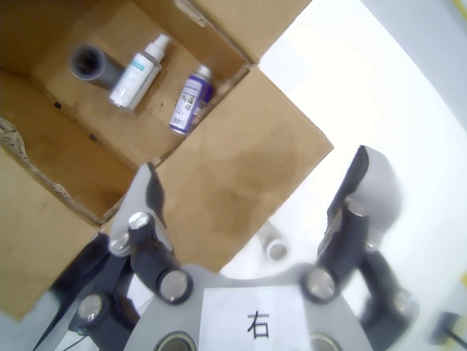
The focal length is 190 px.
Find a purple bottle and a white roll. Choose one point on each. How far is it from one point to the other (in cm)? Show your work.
Purple bottle: at (191, 99), depth ≈ 30.2 cm
White roll: at (275, 244), depth ≈ 37.8 cm
Gap across the image ≈ 29.7 cm
Depth gap = 37.8 - 30.2 = 7.6 cm
Straight-line distance = √(gap across the image² + depth gap²) = √(29.7² + 7.6²) = 30.7 cm
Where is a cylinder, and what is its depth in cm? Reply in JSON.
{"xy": [90, 65], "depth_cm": 27.5}
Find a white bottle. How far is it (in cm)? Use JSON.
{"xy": [134, 78], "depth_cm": 29.5}
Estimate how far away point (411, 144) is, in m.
0.409
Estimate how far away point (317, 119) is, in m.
0.378
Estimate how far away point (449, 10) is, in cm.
135.3
